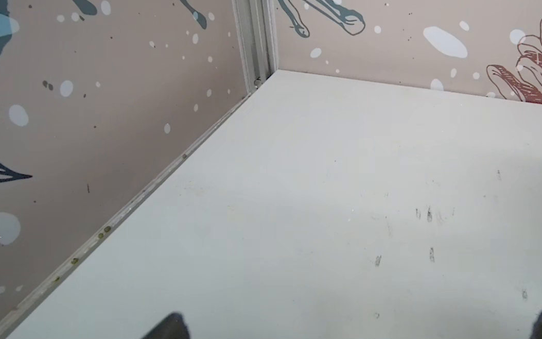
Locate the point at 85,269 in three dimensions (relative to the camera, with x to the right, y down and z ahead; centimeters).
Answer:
(-12.2, 6.2, 28.9)

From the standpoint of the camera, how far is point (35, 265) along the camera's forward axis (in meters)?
0.342

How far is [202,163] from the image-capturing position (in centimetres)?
36.2

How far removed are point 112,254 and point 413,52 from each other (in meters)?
0.398

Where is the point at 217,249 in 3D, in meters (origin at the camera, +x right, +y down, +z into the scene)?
(-0.035, 0.053, 0.281)

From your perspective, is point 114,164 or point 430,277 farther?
point 114,164

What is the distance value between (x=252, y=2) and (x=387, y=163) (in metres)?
0.301

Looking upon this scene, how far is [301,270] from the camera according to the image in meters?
0.253

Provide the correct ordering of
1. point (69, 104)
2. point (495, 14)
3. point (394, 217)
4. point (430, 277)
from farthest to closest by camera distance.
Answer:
point (495, 14) > point (69, 104) > point (394, 217) > point (430, 277)

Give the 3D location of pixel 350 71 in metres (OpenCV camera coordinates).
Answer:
(0.120, -0.138, 0.501)

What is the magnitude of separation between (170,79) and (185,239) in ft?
0.651

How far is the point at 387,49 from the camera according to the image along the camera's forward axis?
0.457 meters

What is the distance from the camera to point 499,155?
305mm

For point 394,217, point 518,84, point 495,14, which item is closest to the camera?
point 394,217

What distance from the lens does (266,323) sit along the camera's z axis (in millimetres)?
231

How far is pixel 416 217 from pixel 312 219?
0.084 meters

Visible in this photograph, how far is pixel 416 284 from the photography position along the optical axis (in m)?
0.228

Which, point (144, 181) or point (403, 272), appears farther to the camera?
point (144, 181)

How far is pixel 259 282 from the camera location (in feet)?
0.831

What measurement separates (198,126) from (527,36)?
0.438m

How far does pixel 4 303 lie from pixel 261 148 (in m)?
0.218

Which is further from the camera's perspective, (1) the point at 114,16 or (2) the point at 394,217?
(1) the point at 114,16

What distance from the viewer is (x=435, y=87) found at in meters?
0.453
